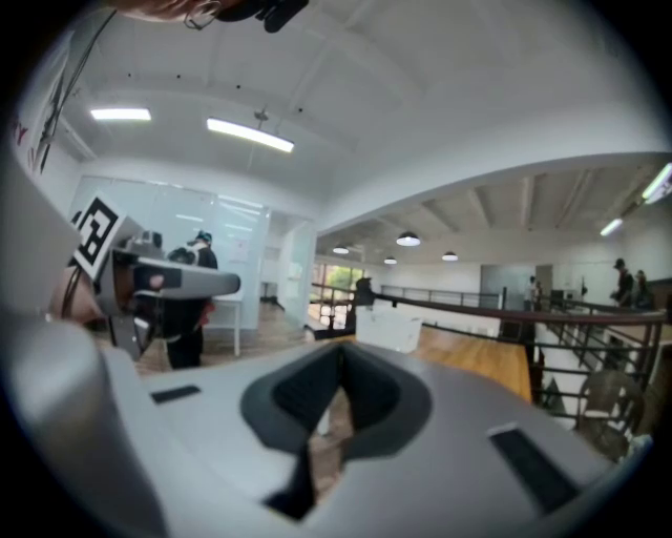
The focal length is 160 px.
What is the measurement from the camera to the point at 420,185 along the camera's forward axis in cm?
161.7

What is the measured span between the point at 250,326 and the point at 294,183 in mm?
3194

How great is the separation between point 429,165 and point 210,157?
12.457ft

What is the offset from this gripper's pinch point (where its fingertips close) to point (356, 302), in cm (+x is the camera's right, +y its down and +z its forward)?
(22.8, 45.8, 189.0)

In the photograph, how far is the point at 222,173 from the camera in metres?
2.407

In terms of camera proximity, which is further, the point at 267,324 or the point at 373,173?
the point at 267,324

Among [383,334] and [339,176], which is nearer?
[383,334]

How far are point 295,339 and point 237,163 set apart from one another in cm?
366.2

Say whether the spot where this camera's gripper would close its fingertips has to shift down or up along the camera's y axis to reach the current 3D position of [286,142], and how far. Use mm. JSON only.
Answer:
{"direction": "up", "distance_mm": 1744}

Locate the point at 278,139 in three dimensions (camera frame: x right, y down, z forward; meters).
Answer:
(-0.841, -1.713, 1.773)

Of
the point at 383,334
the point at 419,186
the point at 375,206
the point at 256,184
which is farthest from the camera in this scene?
the point at 256,184

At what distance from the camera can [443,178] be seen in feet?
4.527

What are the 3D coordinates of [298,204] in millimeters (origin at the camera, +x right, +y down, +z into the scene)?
(-913, -1310, 3353)

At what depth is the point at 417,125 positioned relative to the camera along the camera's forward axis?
5.448ft

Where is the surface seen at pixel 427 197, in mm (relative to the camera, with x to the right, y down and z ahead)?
(1043, -776, 1638)

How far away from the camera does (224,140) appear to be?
231.4cm

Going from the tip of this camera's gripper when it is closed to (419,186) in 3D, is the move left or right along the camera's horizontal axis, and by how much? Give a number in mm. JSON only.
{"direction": "right", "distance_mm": 945}

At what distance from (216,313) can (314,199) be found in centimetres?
319.0

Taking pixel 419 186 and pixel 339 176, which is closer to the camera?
pixel 419 186

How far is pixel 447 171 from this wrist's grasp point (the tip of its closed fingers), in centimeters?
197.6

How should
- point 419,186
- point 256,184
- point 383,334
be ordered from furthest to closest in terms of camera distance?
point 256,184, point 419,186, point 383,334

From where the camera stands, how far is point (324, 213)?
3569 mm

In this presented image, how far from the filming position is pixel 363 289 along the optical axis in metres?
1.946

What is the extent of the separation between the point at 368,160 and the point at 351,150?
59.6 cm

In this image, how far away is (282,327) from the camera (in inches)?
128.00

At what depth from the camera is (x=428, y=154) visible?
154.0 cm

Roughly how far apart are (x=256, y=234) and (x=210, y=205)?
3.500ft
